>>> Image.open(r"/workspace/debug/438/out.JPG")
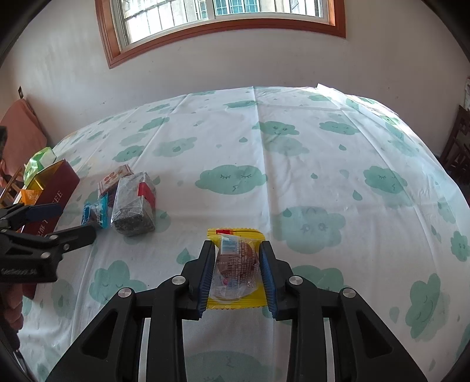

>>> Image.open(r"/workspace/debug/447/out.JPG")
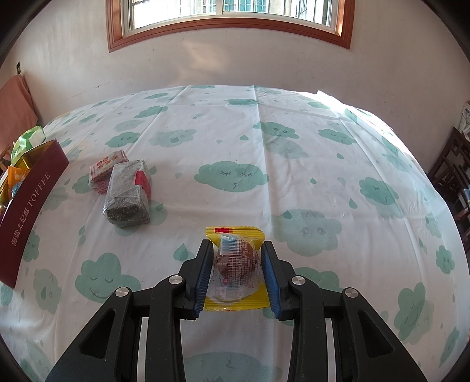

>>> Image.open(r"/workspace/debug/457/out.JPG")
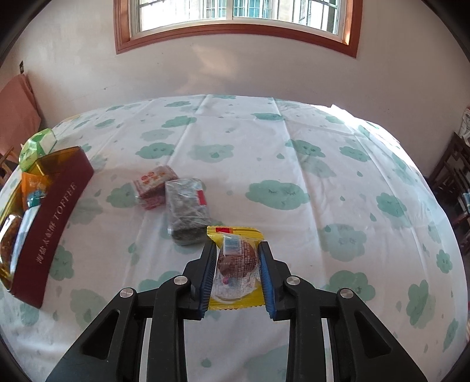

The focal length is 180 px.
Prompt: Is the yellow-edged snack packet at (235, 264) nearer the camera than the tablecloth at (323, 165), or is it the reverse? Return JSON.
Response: {"result": "yellow-edged snack packet"}

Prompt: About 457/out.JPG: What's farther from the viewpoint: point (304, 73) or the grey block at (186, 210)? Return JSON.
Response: {"result": "point (304, 73)"}

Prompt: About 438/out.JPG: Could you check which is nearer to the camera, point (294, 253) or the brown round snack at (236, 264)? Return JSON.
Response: {"result": "brown round snack at (236, 264)"}

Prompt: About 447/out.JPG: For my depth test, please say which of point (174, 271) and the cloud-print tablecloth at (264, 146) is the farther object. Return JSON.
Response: {"result": "cloud-print tablecloth at (264, 146)"}

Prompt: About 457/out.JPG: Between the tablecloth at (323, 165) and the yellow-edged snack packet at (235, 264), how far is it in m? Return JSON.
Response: {"result_m": 0.211}

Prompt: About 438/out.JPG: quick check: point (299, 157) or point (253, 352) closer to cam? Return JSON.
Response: {"result": "point (253, 352)"}

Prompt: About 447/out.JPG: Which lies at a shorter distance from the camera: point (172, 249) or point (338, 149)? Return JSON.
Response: {"result": "point (172, 249)"}

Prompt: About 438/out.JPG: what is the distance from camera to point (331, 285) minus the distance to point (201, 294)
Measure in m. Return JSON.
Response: {"result_m": 0.031}

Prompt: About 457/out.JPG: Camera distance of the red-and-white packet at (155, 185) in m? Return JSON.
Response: {"result_m": 0.172}

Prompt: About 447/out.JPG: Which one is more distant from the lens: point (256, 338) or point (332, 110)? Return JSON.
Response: {"result": "point (332, 110)"}

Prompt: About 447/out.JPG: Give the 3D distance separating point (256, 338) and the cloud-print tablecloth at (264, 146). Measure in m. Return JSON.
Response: {"result_m": 0.198}

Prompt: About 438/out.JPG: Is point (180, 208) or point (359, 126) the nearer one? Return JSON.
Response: {"result": "point (180, 208)"}

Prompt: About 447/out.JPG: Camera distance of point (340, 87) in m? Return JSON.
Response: {"result_m": 0.822}

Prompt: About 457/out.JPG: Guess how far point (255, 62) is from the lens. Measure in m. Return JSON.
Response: {"result_m": 0.812}

